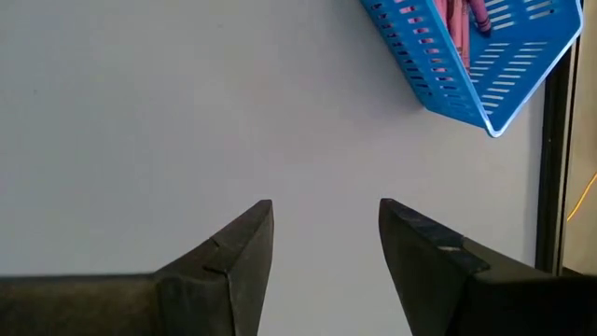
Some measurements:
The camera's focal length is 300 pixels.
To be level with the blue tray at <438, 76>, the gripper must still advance 9.7 cm.
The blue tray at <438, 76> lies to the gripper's right.
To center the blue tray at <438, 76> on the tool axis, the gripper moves 7.6 cm to the right and 4.3 cm up.
